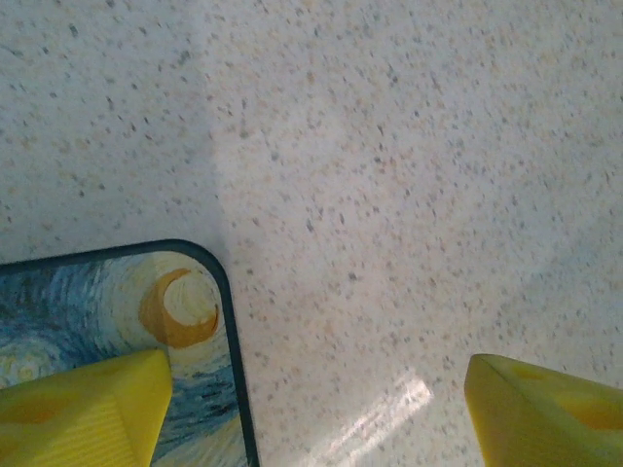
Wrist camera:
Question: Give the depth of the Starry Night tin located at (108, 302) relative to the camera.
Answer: 159 millimetres.

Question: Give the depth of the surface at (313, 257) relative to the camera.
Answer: 180 millimetres.

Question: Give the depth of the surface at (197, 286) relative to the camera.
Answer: 168 millimetres.

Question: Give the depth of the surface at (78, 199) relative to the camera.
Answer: 161 millimetres.

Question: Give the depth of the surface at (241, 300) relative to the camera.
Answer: 172 millimetres.

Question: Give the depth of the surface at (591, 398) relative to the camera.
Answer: 71 millimetres.

